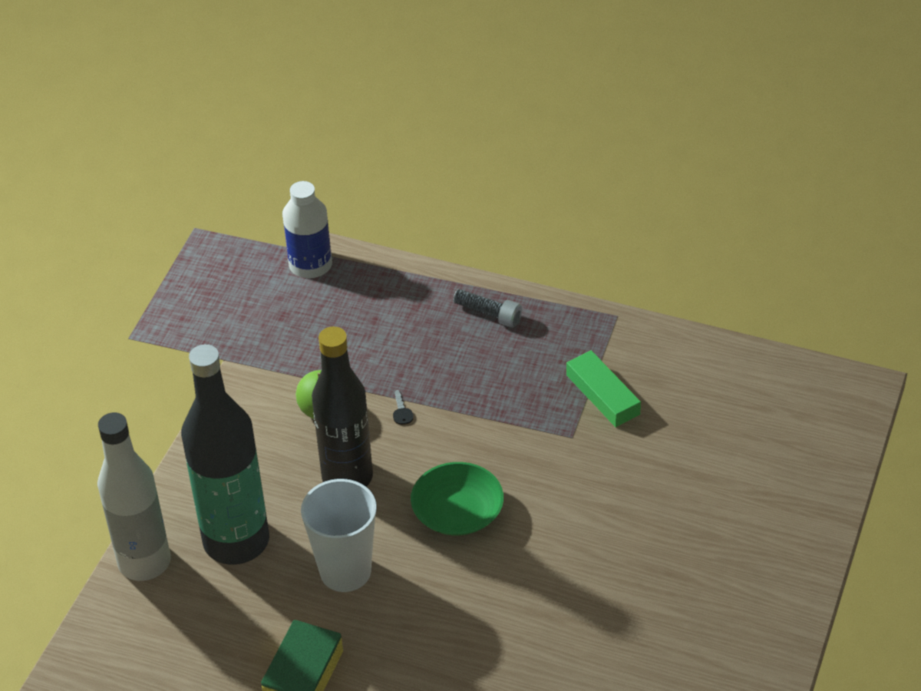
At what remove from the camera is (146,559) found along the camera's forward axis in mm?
2196

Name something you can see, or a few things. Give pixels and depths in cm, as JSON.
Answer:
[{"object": "bottle", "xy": [307, 233], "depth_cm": 248.6}]

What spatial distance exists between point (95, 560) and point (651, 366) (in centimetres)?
136.6

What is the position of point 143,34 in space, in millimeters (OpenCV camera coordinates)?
(-704, -690, 4437)

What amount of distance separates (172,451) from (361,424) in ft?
0.857

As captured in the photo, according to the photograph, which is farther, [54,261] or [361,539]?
[54,261]

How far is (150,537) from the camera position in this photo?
217.6 cm

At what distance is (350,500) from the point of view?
218.3cm

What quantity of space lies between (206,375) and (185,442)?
0.339 feet

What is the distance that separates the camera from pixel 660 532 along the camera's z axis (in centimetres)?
224.8

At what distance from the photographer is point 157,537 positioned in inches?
86.11

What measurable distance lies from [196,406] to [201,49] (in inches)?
95.85

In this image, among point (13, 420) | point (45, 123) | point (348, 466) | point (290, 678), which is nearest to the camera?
point (290, 678)

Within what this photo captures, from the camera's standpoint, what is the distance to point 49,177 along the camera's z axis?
4.115m

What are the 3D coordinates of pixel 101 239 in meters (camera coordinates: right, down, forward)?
(-0.714, -0.212, 3.983)

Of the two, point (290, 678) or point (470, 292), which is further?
point (470, 292)

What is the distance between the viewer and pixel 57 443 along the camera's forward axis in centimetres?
361.5

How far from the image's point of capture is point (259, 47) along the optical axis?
4.392 metres
